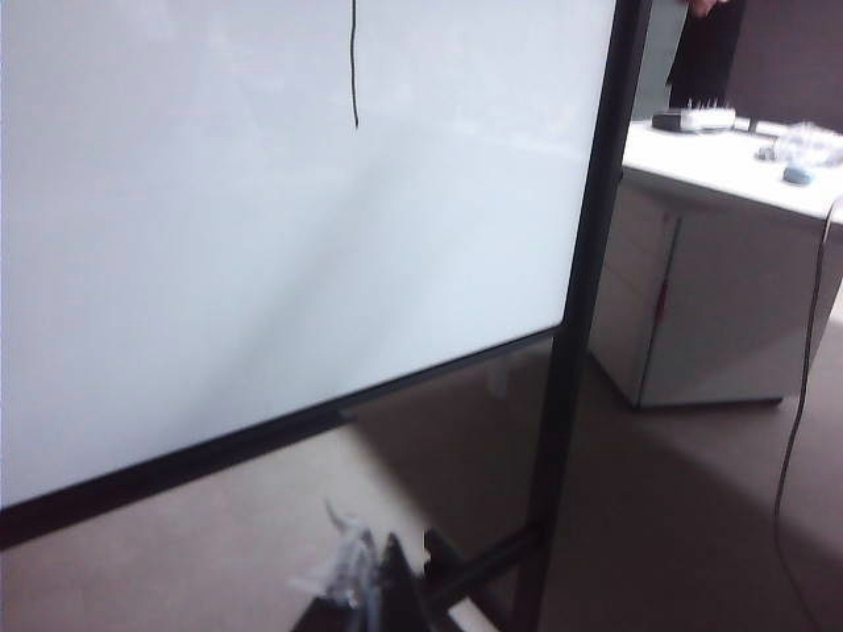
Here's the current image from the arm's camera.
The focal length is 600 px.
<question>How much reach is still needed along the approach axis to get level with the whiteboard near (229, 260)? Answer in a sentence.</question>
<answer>The remaining forward travel before the fingers are even with the whiteboard near (229, 260) is 13.5 in.</answer>
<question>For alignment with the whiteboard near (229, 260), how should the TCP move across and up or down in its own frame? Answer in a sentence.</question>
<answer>Aligning the claw with the whiteboard near (229, 260) in the gripper frame takes 5.7 in left and 3.9 in down.</answer>
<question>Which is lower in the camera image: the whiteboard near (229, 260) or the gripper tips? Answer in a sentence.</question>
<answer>In the camera image, the gripper tips appear lower than the whiteboard near (229, 260).</answer>
